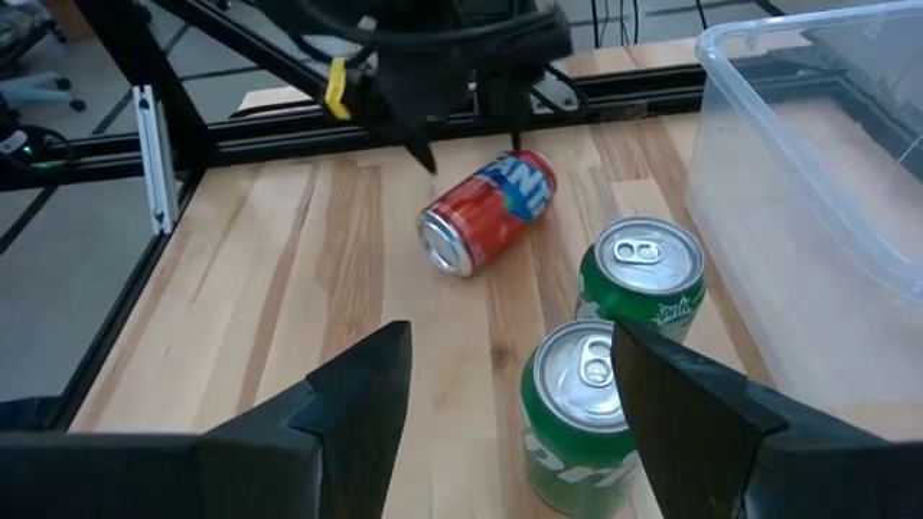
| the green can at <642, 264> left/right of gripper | right |
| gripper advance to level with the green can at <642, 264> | 127 mm |
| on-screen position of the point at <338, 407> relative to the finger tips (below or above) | below |
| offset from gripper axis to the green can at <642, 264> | right: 79 mm / down: 29 mm |
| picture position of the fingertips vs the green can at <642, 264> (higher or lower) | lower |
